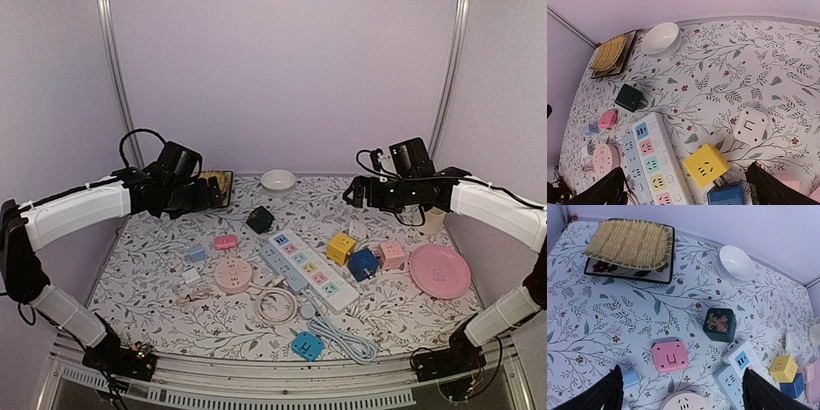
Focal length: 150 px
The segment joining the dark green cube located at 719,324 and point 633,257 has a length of 25cm.
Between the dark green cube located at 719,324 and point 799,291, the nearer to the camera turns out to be the dark green cube located at 719,324.
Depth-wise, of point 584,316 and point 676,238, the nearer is point 584,316.
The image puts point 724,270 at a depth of 34cm.
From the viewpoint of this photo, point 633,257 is 32cm away.
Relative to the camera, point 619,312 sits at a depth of 29cm.
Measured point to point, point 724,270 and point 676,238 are 18cm apart.
